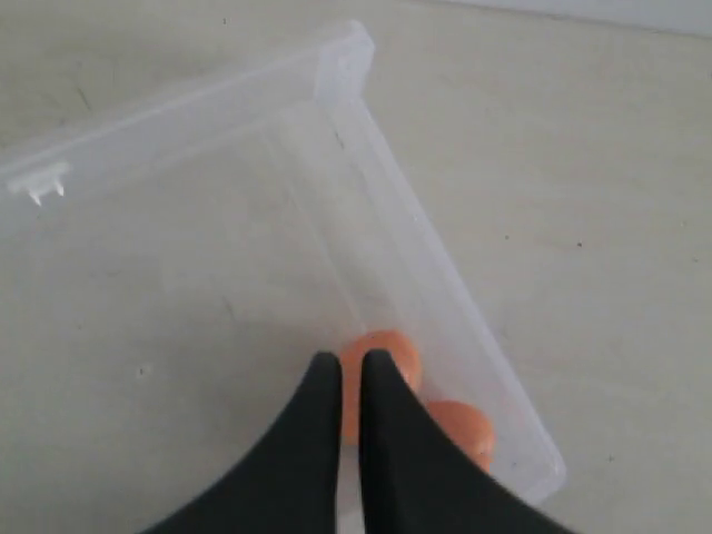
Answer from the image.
how much further is the point at (399, 65) than the point at (507, 507) from the cam
Measure in cm. Return JSON. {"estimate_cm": 28.6}
From the camera's viewpoint, is the point at (330, 339) closer in than the point at (355, 33)? Return JSON. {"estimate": true}
What distance separates the point at (161, 389) from the camera, in cm? Return JSON. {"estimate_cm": 28.9}
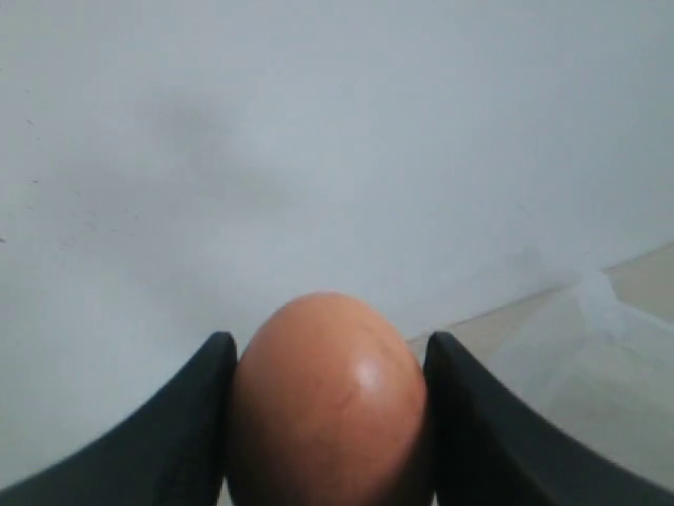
how much further is the point at (274, 40) than the held egg at (328, 412) from the cam
Measure in cm. Return JSON. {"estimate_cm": 32.4}
From the camera's viewpoint, is the point at (381, 124) closer in than the point at (42, 358)? Return JSON. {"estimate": true}
What distance separates the point at (365, 477) from the camera, in cm? Return JSON. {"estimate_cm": 8.8}
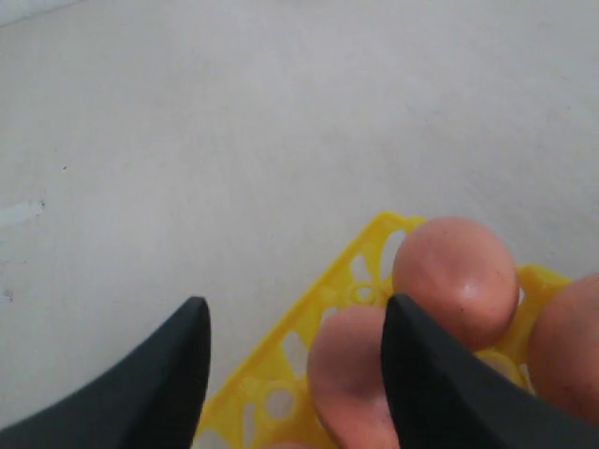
how much further is the point at (299, 225) than the point at (575, 349) from the cam
Measure in cm. Return JSON. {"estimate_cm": 14.1}
From the camera's viewpoint, is the brown eggs at (348, 375) closer in than the point at (235, 172)? Return JSON. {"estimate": true}
What distance separates the point at (562, 212) from the camera, in cm? Return JSON. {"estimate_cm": 24.6}
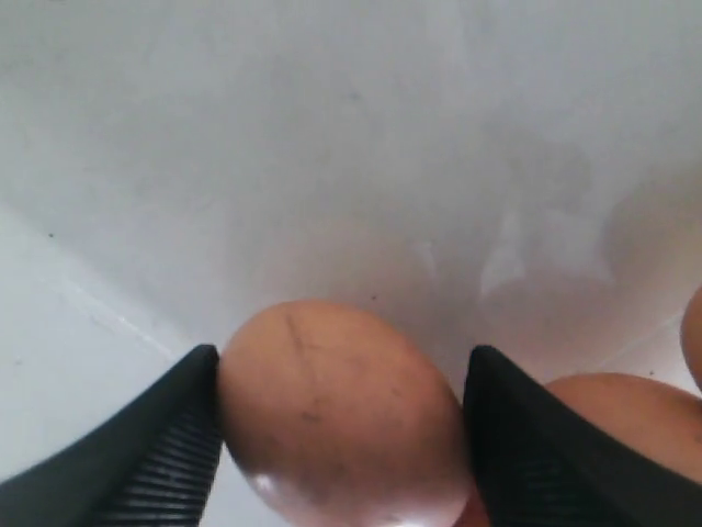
how much further is the point at (473, 318) than the point at (325, 149) from the cam
Measure in cm. Return JSON. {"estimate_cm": 2.1}
From the camera's viewpoint, is the point at (315, 289) closer in than the point at (505, 103)? Return JSON. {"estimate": false}
What distance separates the point at (172, 289) from the camera, in cm? Return JSON. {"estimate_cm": 13.5}
